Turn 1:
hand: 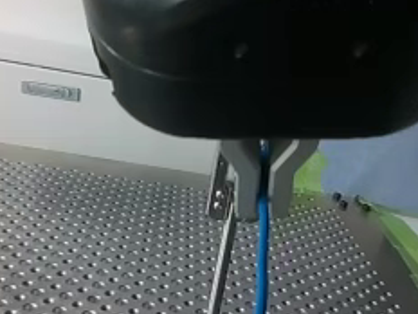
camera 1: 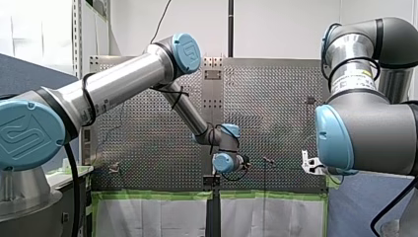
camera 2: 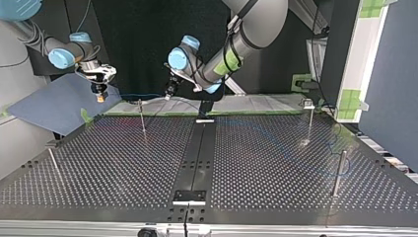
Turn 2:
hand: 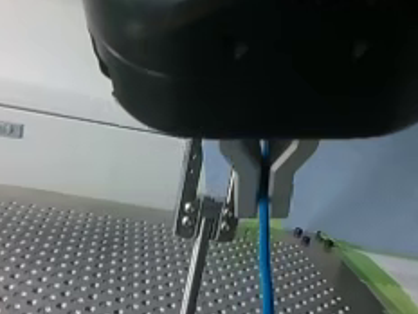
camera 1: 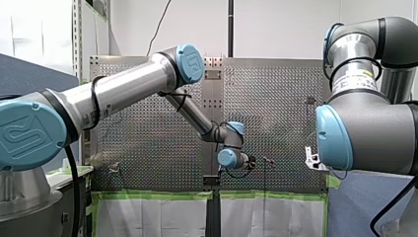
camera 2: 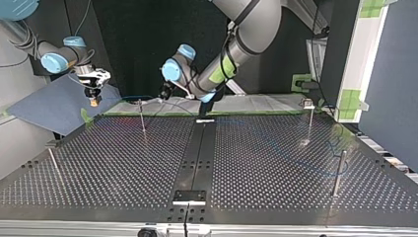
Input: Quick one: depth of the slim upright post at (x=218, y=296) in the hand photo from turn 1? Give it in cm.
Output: Approx. 33.0 centimeters
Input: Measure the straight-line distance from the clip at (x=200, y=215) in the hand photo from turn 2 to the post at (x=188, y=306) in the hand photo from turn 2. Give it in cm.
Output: Approx. 4.9 centimeters
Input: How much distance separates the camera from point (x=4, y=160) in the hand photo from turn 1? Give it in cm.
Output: Approx. 64.7 centimeters
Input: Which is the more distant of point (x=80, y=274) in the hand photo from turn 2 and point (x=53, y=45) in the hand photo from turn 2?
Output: Point (x=53, y=45) in the hand photo from turn 2
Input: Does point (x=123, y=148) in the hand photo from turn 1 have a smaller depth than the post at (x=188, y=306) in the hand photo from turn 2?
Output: No
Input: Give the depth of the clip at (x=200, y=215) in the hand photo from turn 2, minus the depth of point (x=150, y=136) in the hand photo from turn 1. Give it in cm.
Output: -91.9 centimeters
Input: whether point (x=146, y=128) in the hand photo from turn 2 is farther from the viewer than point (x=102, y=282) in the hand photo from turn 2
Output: Yes
